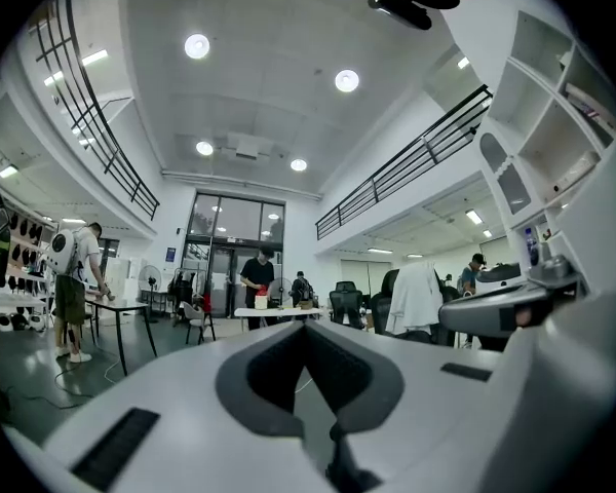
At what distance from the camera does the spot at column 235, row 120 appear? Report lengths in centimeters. Depth: 350.6 cm.
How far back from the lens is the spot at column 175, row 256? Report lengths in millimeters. I'd estimate 3844 mm.
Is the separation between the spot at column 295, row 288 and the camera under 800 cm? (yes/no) yes
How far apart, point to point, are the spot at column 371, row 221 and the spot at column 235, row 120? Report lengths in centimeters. My estimate is 468.5 cm.
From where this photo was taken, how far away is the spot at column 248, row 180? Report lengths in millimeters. The depth is 5280 mm.
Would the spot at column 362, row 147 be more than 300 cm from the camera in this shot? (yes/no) yes
